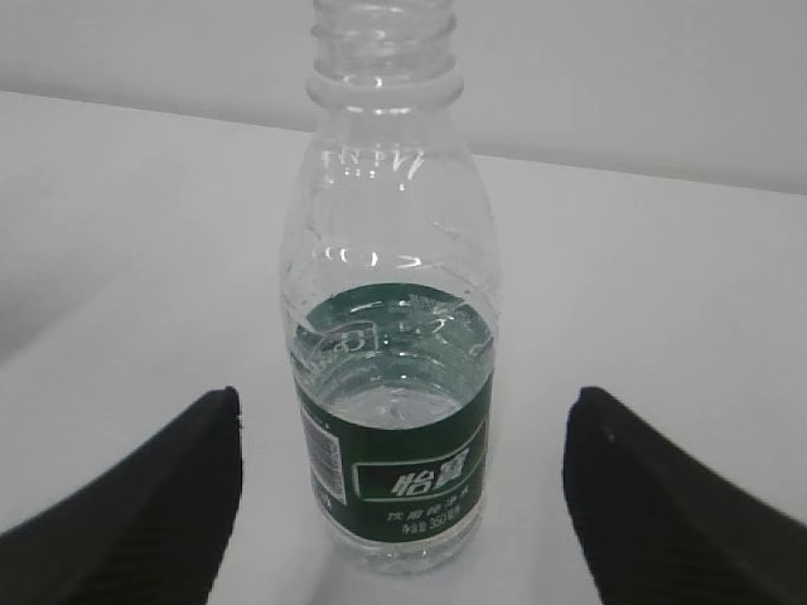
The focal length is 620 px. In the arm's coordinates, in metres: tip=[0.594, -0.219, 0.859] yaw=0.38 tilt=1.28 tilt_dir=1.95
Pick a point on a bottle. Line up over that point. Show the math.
Bottle: at (394, 328)
Where the gripper would land: below the image
Gap right in the image ≈ -0.001 m
Gap up in the image ≈ 0.032 m
Image right, in the arm's axes = (cos(yaw), sin(yaw)) = (cos(0.38), sin(0.38)) = (0.929, 0.371)
Image up, in the arm's axes = (-sin(yaw), cos(yaw)) = (-0.371, 0.929)
Move = gap right · image right + gap up · image up = -0.001 · (0.929, 0.371) + 0.032 · (-0.371, 0.929) = (-0.013, 0.029) m
New position = tip + move = (0.594, -0.219) + (-0.013, 0.029) = (0.581, -0.190) m
Distance to move = √((-0.013)² + 0.029²) = 0.032 m
Lined up already (within 0.02 m)? 0.032 ≥ 0.02, so no
